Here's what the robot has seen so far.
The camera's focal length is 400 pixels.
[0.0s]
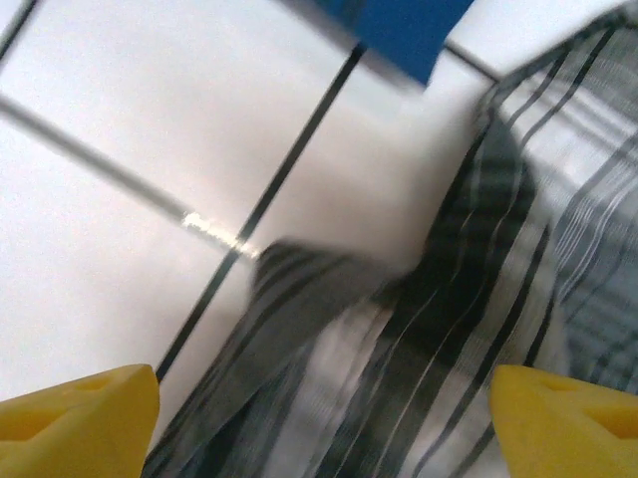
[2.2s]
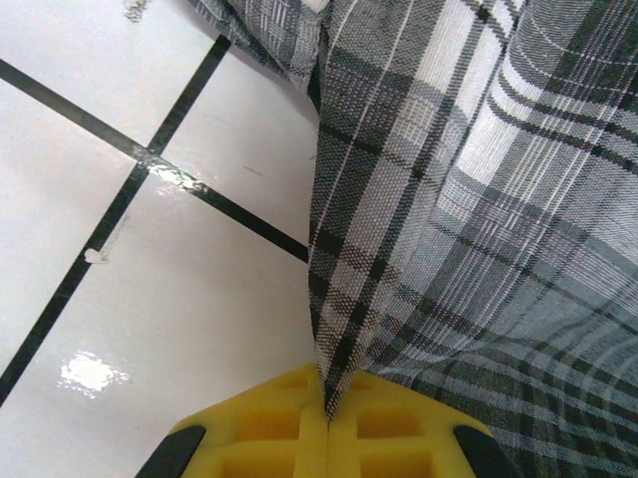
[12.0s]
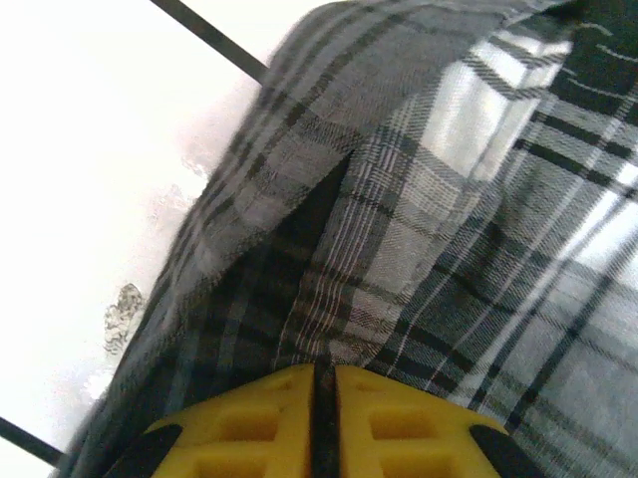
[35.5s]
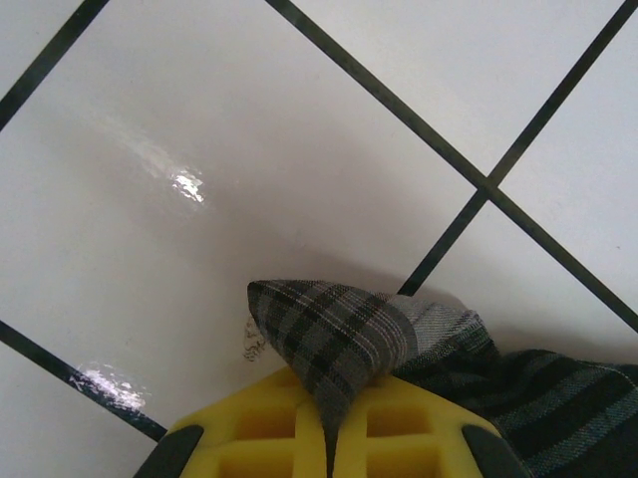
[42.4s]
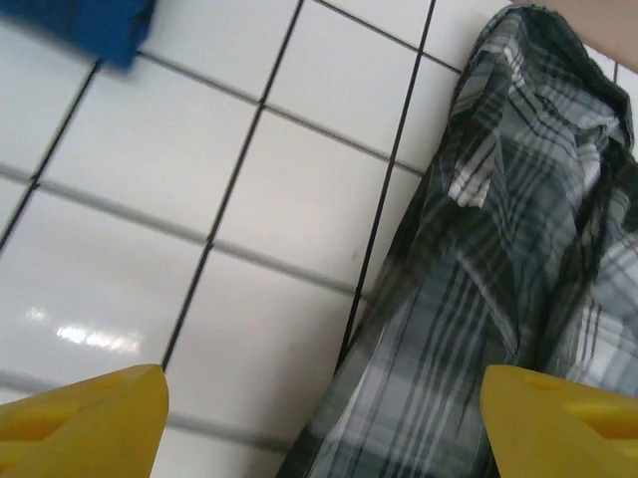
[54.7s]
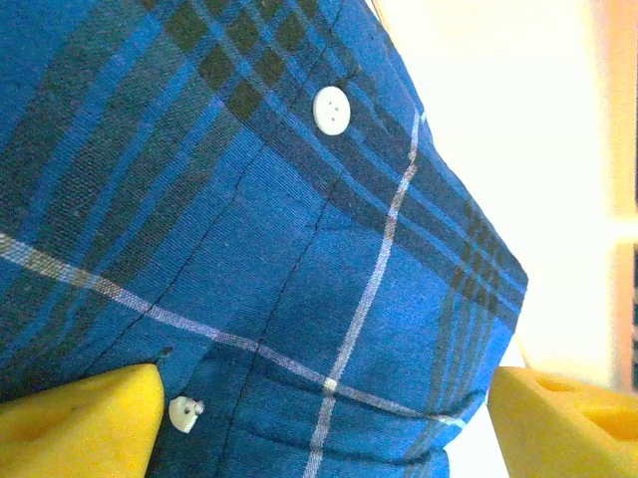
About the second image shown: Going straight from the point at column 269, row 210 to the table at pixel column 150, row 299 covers 4 centimeters.
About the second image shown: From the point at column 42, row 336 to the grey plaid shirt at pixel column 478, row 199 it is 12 centimeters.
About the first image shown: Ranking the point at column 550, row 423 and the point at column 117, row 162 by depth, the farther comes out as the point at column 117, row 162.
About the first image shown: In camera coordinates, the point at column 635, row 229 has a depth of 15 centimeters.
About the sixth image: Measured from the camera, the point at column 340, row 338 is 11 centimeters away.
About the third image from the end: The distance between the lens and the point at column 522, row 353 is 11 centimeters.
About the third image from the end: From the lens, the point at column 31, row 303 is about 9 centimeters away.
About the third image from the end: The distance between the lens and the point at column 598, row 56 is 10 centimeters.
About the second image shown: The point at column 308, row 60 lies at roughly 10 centimeters from the camera.
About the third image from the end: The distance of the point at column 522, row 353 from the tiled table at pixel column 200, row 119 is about 10 centimeters.
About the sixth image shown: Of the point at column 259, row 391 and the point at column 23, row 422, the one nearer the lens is the point at column 23, row 422.
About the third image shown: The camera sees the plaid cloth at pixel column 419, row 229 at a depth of 7 centimeters.
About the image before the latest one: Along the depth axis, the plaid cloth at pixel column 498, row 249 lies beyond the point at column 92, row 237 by 4 centimeters.
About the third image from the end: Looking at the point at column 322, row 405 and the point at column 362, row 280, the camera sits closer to the point at column 322, row 405.
